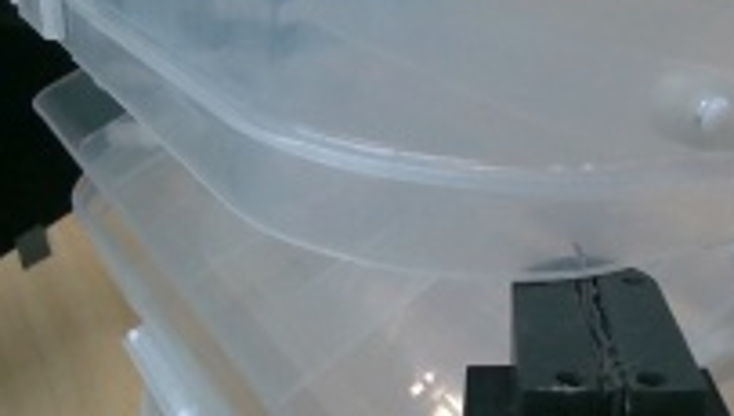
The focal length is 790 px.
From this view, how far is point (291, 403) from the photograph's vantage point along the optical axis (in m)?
0.239

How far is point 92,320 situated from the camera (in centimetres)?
49.0

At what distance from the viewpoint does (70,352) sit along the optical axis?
475mm

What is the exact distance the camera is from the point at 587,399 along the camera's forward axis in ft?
0.246

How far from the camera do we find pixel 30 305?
0.535m

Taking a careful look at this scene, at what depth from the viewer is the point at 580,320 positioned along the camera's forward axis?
0.290 feet

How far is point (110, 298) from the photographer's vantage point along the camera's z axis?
1.643ft
